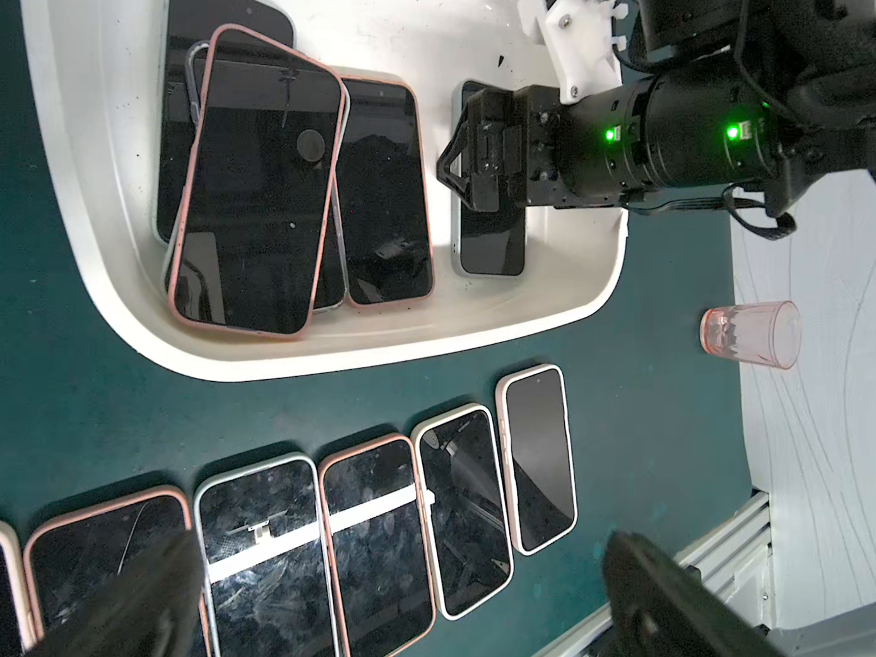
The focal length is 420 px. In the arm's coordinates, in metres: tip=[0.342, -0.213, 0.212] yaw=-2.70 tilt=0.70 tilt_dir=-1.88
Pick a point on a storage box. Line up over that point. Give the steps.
Storage box: at (329, 358)
Spot straight below the gripper: (247, 411)
Offset right in the picture ≈ 0.024 m
Offset up in the picture ≈ 0.034 m
Picture right, in the arm's axes = (cos(yaw), sin(yaw)) = (cos(-2.70), sin(-2.70)) = (-0.904, -0.427)
Picture up, in the arm's axes = (-sin(yaw), cos(yaw)) = (0.427, -0.904)
Move = offset right × picture right + offset up × picture up = 0.024 × (-0.904, -0.427) + 0.034 × (0.427, -0.904) = (-0.007, -0.041) m
Goal = tip + move = (0.342, -0.213) + (-0.007, -0.041) = (0.335, -0.254) m
Length of the move = √((-0.007)² + (-0.041)²) = 0.042 m
Lined up to begin with (within 0.02 m)? 0.042 ≥ 0.02, so no
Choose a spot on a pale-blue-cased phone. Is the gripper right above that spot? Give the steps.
Pale-blue-cased phone: at (488, 245)
Spot straight below the gripper: (247, 411)
Offset right in the picture ≈ 0.185 m
Offset up in the picture ≈ 0.113 m
Picture right, in the arm's axes = (cos(yaw), sin(yaw)) = (cos(-2.70), sin(-2.70)) = (-0.904, -0.427)
Picture up, in the arm's axes = (-sin(yaw), cos(yaw)) = (0.427, -0.904)
Move = offset right × picture right + offset up × picture up = 0.185 × (-0.904, -0.427) + 0.113 × (0.427, -0.904) = (-0.119, -0.181) m
Goal = tip + move = (0.342, -0.213) + (-0.119, -0.181) = (0.223, -0.394) m
Length of the move = √((-0.119)² + (-0.181)²) = 0.217 m
Lined up (within 0.02 m)? 0.217 ≥ 0.02, so no
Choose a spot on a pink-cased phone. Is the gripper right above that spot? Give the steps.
Pink-cased phone: at (258, 182)
Spot straight below the gripper: (247, 411)
Offset right in the picture ≈ -0.005 m (measured parallel to the ground, though from here the point appears right of the landing spot)
Offset up in the picture ≈ 0.120 m
Picture right, in the arm's axes = (cos(yaw), sin(yaw)) = (cos(-2.70), sin(-2.70)) = (-0.904, -0.427)
Picture up, in the arm's axes = (-sin(yaw), cos(yaw)) = (0.427, -0.904)
Move = offset right × picture right + offset up × picture up = -0.005 × (-0.904, -0.427) + 0.120 × (0.427, -0.904) = (0.056, -0.106) m
Goal = tip + move = (0.342, -0.213) + (0.056, -0.106) = (0.398, -0.319) m
Length of the move = √(0.056² + (-0.106)²) = 0.120 m
Lined up (within 0.02 m)? 0.120 ≥ 0.02, so no
